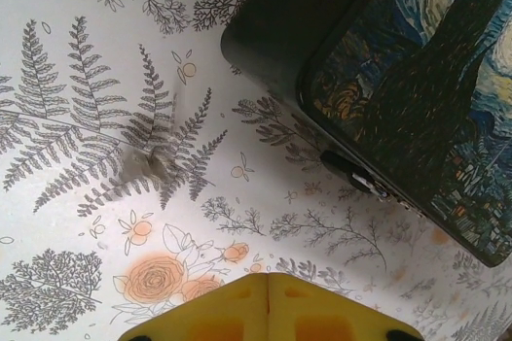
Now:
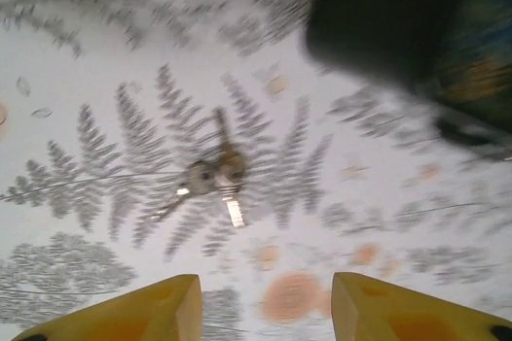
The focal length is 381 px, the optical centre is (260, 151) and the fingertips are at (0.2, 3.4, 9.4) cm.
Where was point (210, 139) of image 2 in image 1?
[110, 101]
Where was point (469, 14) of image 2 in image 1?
[350, 44]
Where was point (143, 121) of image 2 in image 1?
[44, 64]
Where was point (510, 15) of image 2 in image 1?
[378, 57]
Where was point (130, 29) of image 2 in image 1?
out of view
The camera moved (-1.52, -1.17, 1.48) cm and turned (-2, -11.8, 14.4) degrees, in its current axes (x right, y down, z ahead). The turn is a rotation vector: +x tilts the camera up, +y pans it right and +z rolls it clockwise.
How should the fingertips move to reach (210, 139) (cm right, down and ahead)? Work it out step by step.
In image 1: (110, 101)
Lens distortion: small
Corrected for the turn = (110, 101) rotated by (2, 11.8, -14.4) degrees = (185, 118)
Parallax in x = 185 - 210 = -25 px
Pixels from centre = 185 - 260 = -75 px
Depth = (focal length * move right - pixels from centre * move ahead) / parallax = (381 * (-1.52) - (-75) * 1.48) / (-25) = (-579.12 - (-111)) / (-25) = -468.12 / (-25) = 18.7 cm
Right of the camera = (x - centre x) * depth / focal length = (210 - 260) * 18.7 / 381 = -2.5 cm
Down from the camera = (y - centre y) * depth / focal length = (139 - 151) * 18.7 / 381 = -0.6 cm
From the fingertips = (right, down, depth) - fingertips = (-2.5, -0.6, 18.7) - (0.2, 3.4, 9.4) = (-2.7, -4.0, 9.3) cm
If I closed now, would that point be between the fingertips? no
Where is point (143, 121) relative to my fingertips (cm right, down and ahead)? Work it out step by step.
In image 1: (44, 64)
Lens distortion: small, but the point shifts too little to triangulate reliably
Estimated depth: about 17.3 cm
Right of the camera = (x - centre x) * depth / focal length = (143 - 260) * 17.3 / 381 = -5.3 cm
Down from the camera = (y - centre y) * depth / focal length = (121 - 151) * 17.3 / 381 = -1.4 cm
From the fingertips = (right, down, depth) - fingertips = (-5.3, -1.4, 17.3) - (0.2, 3.4, 9.4) = (-5.5, -4.8, 7.9) cm
If I closed now, would that point be between the fingertips? no
